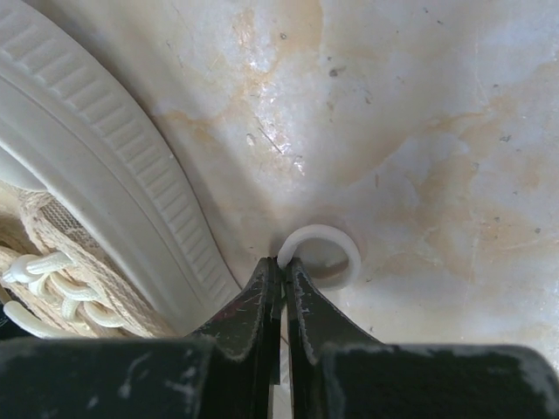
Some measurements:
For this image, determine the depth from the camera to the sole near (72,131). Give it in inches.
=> 4.5 in
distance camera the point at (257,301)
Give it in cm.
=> 9.6 cm
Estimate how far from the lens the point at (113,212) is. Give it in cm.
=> 12.0 cm
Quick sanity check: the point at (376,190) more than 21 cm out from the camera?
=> no
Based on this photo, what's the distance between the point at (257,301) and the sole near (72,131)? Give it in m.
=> 0.075 m
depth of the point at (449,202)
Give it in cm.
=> 10.9 cm
